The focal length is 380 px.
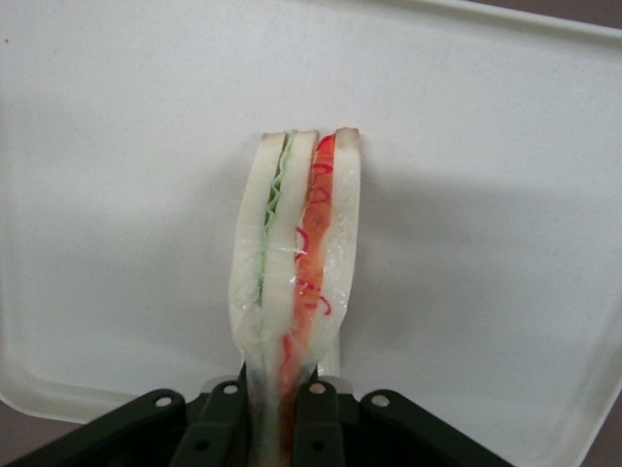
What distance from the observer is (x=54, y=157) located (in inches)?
7.75

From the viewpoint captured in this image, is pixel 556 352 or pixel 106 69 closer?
pixel 106 69

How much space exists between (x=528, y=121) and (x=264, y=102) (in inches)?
5.07

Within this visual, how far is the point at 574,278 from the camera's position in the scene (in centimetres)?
20.8

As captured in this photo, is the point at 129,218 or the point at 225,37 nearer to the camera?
the point at 225,37

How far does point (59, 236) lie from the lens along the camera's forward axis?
0.211 metres

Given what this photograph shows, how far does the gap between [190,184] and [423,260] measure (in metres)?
0.132

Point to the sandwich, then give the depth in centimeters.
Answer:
(294, 293), 13.2 centimeters

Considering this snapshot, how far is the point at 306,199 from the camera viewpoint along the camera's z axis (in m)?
0.148

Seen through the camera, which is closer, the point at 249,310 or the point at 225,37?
the point at 249,310

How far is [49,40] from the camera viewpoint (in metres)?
0.179

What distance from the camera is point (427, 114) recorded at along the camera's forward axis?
183 millimetres

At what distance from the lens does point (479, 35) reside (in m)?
0.171

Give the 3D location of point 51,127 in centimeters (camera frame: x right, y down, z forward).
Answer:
(-13.4, -5.7, 19.2)

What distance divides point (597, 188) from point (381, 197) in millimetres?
110

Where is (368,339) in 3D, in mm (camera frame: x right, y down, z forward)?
(33, 60, 225)

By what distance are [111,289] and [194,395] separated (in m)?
0.087

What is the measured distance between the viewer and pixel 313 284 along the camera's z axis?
133 millimetres
